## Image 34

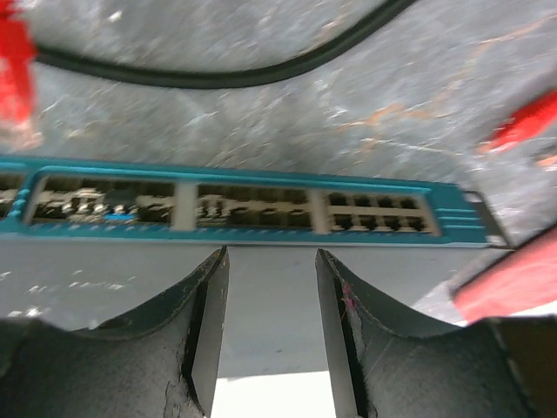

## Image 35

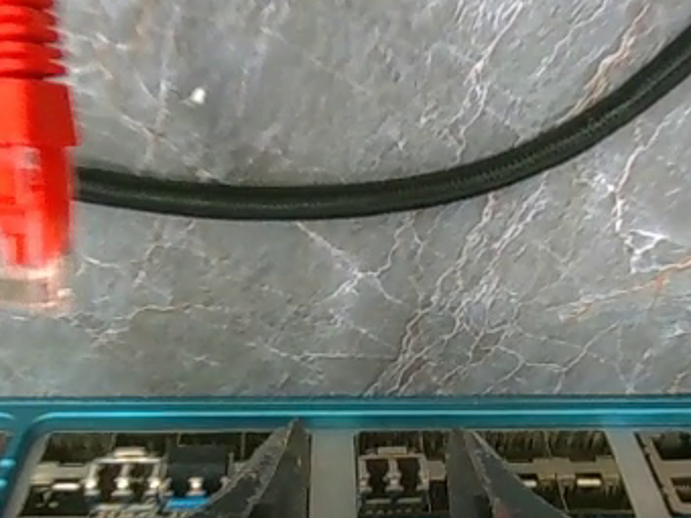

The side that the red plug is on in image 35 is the left.
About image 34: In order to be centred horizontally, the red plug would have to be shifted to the left.
